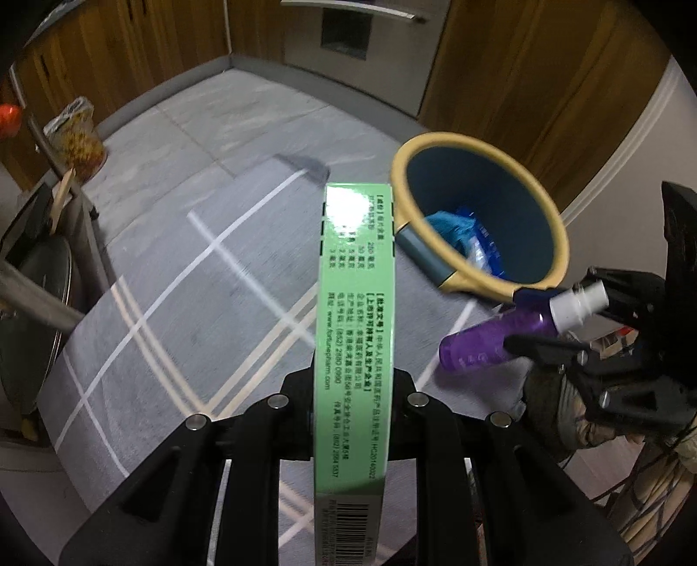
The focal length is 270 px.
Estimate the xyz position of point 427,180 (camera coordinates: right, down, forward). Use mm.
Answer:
(127, -163, 377)

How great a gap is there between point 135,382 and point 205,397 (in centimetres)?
8.4

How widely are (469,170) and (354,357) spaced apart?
1.357ft

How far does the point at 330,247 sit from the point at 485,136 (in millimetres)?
639

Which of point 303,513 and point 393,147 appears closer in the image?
point 303,513

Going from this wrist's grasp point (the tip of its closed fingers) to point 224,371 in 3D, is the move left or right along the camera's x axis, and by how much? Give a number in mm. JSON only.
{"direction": "left", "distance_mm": 105}

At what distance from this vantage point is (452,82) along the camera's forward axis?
17.51 inches

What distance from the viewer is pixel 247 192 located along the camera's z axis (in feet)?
0.940

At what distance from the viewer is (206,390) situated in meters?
0.200

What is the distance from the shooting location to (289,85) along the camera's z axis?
0.829m

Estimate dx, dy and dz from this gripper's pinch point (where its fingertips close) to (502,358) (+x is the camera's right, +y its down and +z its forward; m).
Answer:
(0.102, 0.012, 0.017)

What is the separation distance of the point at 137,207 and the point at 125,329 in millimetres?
550

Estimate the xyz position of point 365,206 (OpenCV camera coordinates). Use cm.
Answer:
(0.5, -2.1, 6.7)

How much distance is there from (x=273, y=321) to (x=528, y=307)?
0.201m

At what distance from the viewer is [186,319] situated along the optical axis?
8.80 inches

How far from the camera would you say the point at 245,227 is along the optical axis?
26.7 cm

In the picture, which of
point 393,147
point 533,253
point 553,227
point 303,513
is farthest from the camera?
point 393,147

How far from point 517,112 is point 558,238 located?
1.090ft

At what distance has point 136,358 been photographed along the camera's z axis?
0.200m

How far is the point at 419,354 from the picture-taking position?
0.747ft

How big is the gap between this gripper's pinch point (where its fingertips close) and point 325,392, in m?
0.071

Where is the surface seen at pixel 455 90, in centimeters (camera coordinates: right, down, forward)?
(25.6, -45.3, 45.9)

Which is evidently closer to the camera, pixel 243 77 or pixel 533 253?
pixel 533 253

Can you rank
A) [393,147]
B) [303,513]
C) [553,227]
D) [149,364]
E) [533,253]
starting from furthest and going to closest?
[393,147] → [533,253] → [553,227] → [149,364] → [303,513]

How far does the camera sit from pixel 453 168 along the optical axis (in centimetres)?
36.6

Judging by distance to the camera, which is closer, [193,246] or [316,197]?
[193,246]

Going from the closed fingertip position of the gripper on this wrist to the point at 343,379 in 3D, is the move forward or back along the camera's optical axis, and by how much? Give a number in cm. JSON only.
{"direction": "back", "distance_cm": 7.0}
